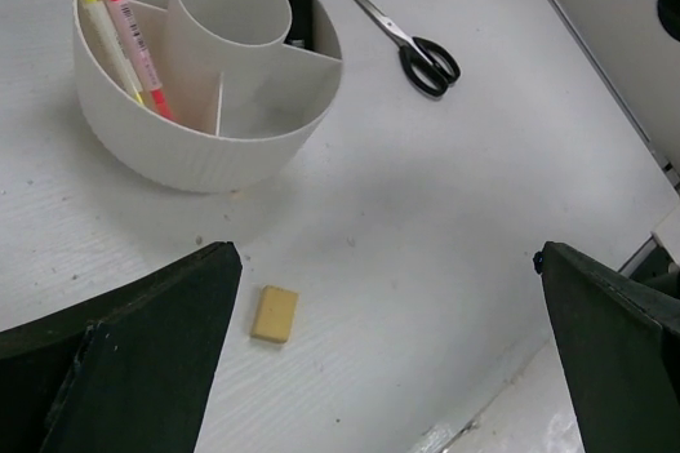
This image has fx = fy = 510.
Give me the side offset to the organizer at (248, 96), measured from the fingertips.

Left: 9.0 centimeters.

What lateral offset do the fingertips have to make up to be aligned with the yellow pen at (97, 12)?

Left: 15.1 centimeters.

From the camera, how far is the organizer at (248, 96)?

30.4 centimeters.

